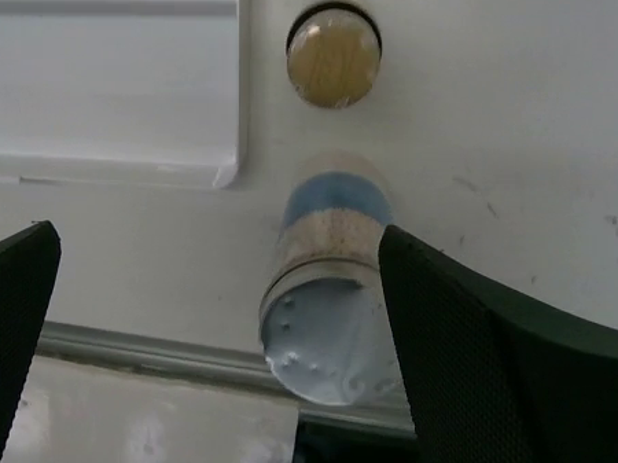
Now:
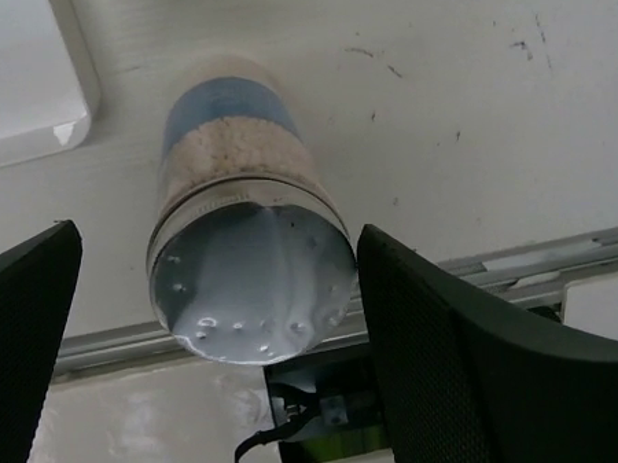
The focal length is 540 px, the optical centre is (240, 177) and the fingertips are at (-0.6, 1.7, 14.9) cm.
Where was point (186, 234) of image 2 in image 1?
[304, 284]
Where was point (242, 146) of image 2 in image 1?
[355, 236]
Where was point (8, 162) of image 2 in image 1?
[165, 185]
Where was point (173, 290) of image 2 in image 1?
[280, 324]
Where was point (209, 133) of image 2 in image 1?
[331, 218]
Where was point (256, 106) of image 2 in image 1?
[370, 206]
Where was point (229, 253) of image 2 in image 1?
[326, 311]
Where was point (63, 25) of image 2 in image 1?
[241, 95]
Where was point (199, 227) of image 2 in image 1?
[313, 286]
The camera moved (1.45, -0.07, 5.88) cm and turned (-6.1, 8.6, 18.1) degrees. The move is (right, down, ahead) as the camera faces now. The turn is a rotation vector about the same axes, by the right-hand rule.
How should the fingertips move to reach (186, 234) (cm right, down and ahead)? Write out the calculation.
Match in image 1: (304, 284)
Lens distortion: small
Corrected for the turn = (304, 284) rotated by (6.1, -8.6, -18.1) degrees = (244, 213)
Parallax in x = 244 - 186 = 58 px
Pixels from centre = 244 - 240 = 4 px
Depth = (focal length · move right - pixels from centre · move ahead) / parallax = (540 · 1.45 - 4 · 5.88) / 58 = (783 - 23.52) / 58 = 759.48 / 58 = 13.1 cm
Right of the camera = (x - centre x) · depth / focal length = (186 - 240) · 13.1 / 540 = -1.3 cm
Down from the camera = (y - centre y) · depth / focal length = (234 - 177) · 13.1 / 540 = 1.4 cm
From the fingertips = (right, down, depth) - fingertips = (-1.3, 1.4, 13.1) - (-0.6, 1.7, 14.9) = (-0.7, -0.3, -1.8) cm
Would the fingertips close on that exact spot? maybe
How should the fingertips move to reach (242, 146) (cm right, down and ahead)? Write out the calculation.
Match in image 1: (355, 236)
Lens distortion: small
Corrected for the turn = (355, 236) rotated by (6.1, -8.6, -18.1) degrees = (277, 153)
Parallax in x = 277 - 242 = 35 px
Pixels from centre = 277 - 240 = 37 px
Depth = (focal length · move right - pixels from centre · move ahead) / parallax = (540 · 1.45 - 37 · 5.88) / 35 = (783 - 217.56) / 35 = 565.44 / 35 = 16.2 cm
Right of the camera = (x - centre x) · depth / focal length = (242 - 240) · 16.2 / 540 = 0.1 cm
Down from the camera = (y - centre y) · depth / focal length = (146 - 177) · 16.2 / 540 = -0.9 cm
From the fingertips = (right, down, depth) - fingertips = (0.1, -0.9, 16.2) - (-0.6, 1.7, 14.9) = (0.7, -2.6, 1.3) cm
Would the fingertips close on that exact spot? no
